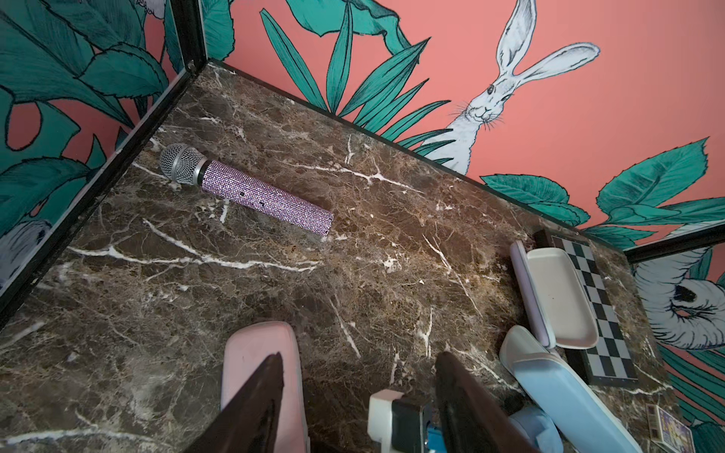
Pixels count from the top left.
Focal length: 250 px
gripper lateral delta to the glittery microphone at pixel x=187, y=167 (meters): 0.22 left
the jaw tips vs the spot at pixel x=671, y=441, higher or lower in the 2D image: higher
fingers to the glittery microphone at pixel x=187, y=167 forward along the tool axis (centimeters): 26
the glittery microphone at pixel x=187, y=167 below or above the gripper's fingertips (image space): above
